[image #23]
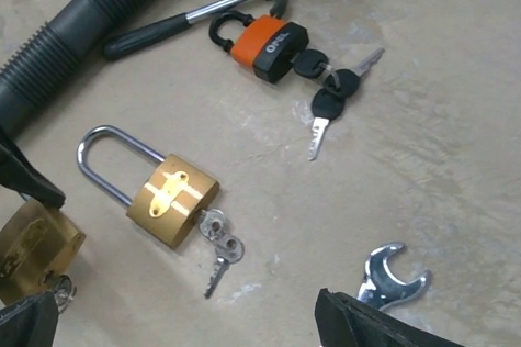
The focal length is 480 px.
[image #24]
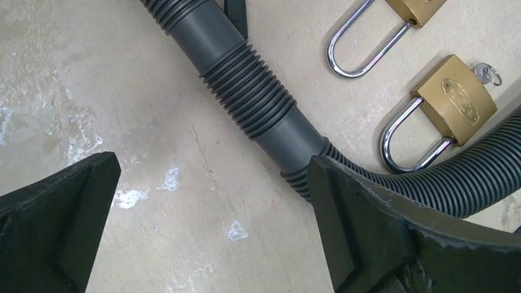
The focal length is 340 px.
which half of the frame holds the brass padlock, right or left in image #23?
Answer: left
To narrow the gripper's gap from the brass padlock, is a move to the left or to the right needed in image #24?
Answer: right
